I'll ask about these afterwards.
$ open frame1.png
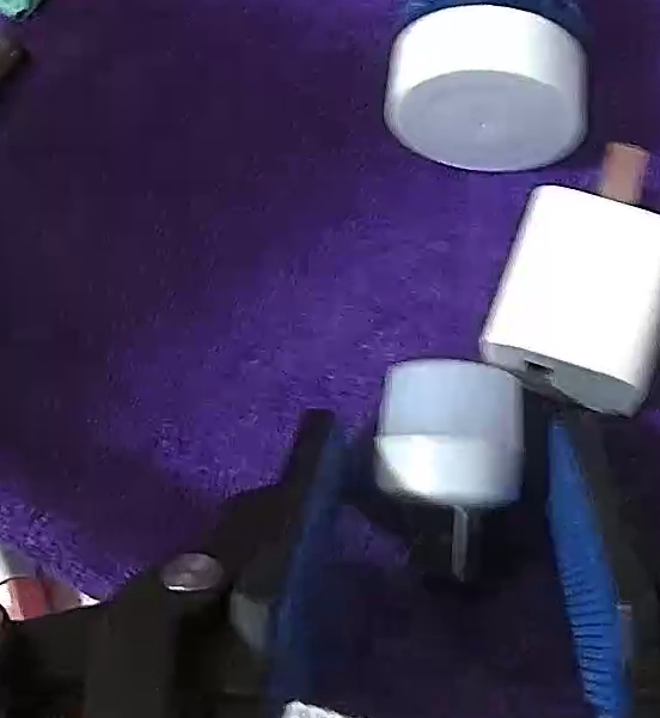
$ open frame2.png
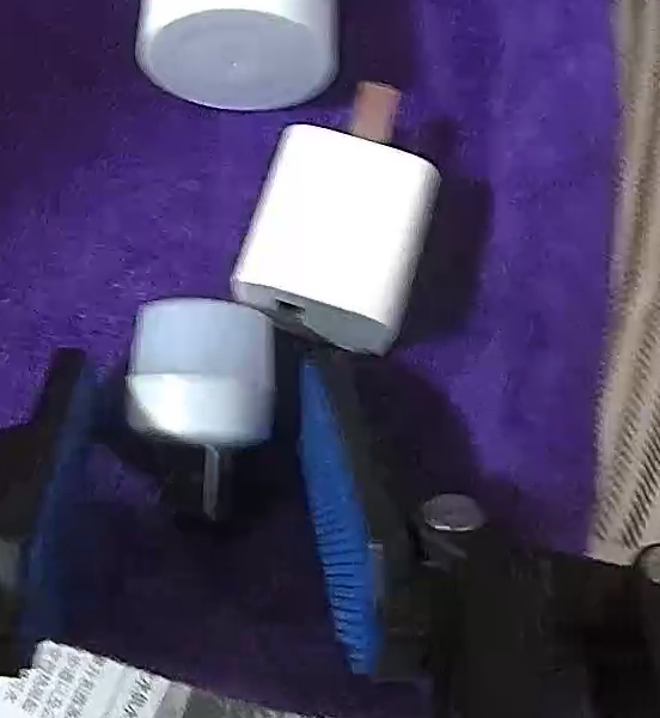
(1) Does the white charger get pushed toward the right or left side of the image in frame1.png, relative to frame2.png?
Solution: right
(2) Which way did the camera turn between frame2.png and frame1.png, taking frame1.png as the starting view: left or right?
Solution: right
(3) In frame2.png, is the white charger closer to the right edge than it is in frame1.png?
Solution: no
